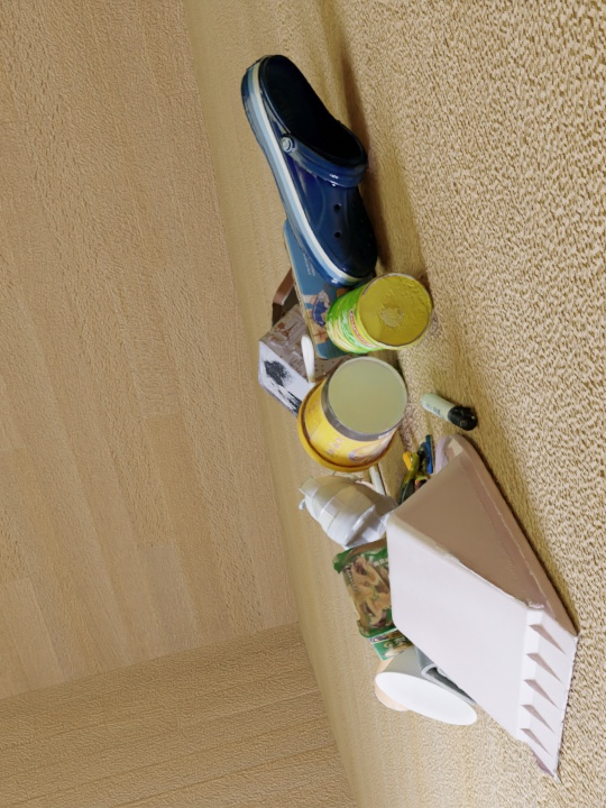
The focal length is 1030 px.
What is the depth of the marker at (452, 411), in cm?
95.2
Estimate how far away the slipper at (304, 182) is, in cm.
107.8
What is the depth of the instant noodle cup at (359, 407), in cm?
117.7
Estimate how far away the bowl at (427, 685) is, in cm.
114.5
